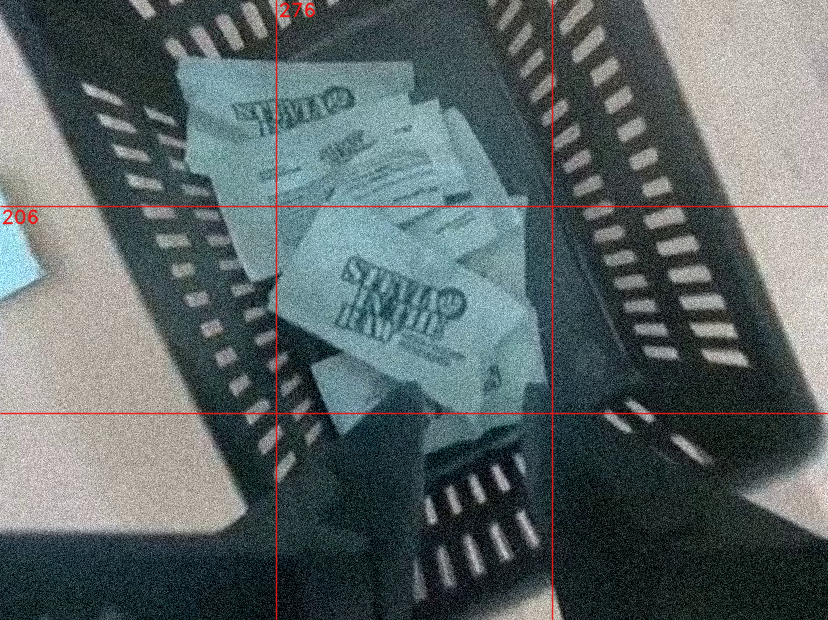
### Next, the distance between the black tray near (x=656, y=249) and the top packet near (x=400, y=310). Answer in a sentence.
The distance is about 6.4cm.

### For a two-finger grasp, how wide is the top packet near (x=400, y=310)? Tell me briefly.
Around 3.5cm, I'd say.

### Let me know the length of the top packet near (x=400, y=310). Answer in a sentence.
It's 6.1cm long.

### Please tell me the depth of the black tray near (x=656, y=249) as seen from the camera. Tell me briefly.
Maybe 14.3cm.

